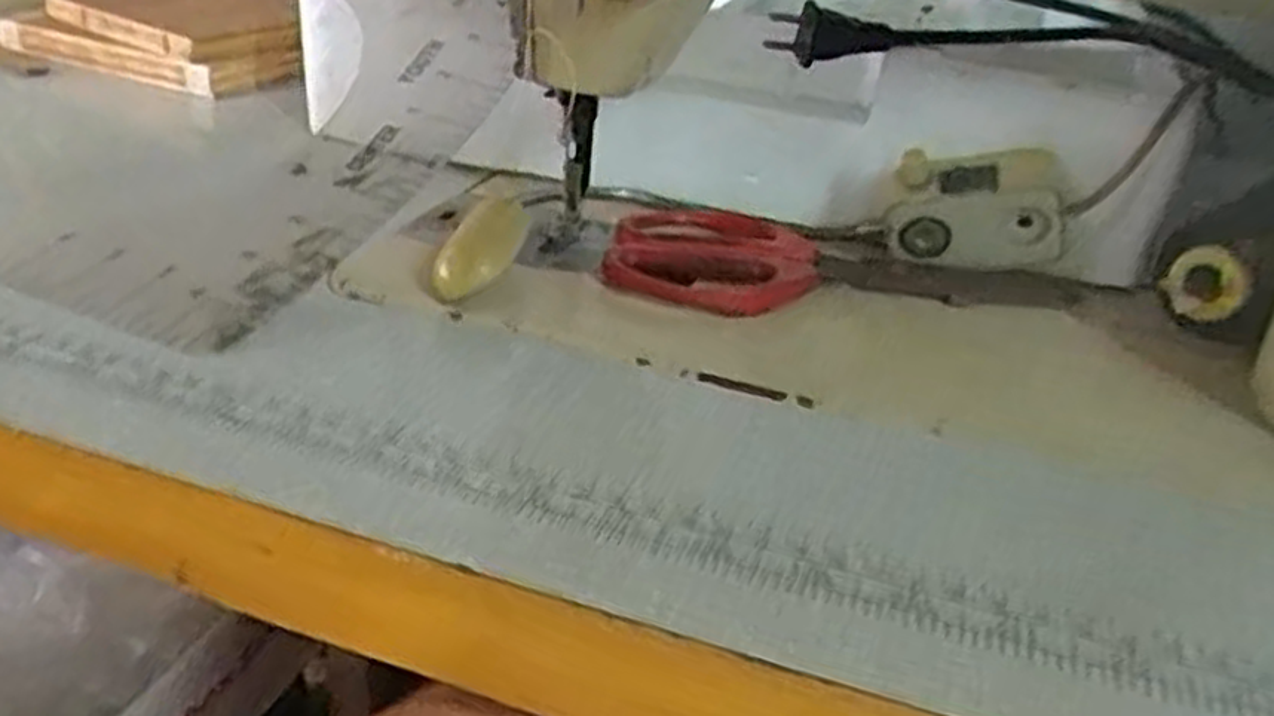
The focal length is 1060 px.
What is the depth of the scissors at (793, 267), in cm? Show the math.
Edges: (619, 219), (1072, 308)
Actual size parallel to the image plane ≈ 18.8 cm
Size in pixels = sqrt((1072 - 619)^2 + (308 - 219)^2) = 462 px
Depth = focal length * actual size / size in pixels = 1060 * 18.8 / 462 = 43.1 cm
